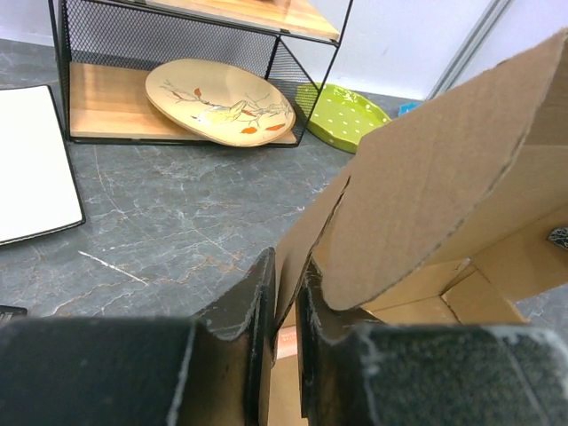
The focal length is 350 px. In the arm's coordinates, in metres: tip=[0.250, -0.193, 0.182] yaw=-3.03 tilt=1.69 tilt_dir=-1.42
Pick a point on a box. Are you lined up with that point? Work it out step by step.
Box: at (429, 231)
Where the gripper would land if lowered vertically: (213, 395)
Offset right in the picture ≈ 0.008 m
Offset up in the picture ≈ -0.046 m, ignoring height (the point only appears above the landing spot because of the viewpoint)
Picture right, in the arm's axes = (cos(yaw), sin(yaw)) = (cos(-3.03), sin(-3.03)) = (-0.994, -0.111)
Picture up, in the arm's axes = (-sin(yaw), cos(yaw)) = (0.111, -0.994)
Move = offset right × picture right + offset up × picture up = 0.008 × (-0.994, -0.111) + (-0.046) × (0.111, -0.994) = (-0.013, 0.045) m
New position = tip + move = (0.250, -0.193) + (-0.013, 0.045) = (0.237, -0.148) m
Distance to move = √((-0.013)² + 0.045²) = 0.047 m
Lined up (within 0.02 m)? 0.047 ≥ 0.02, so no
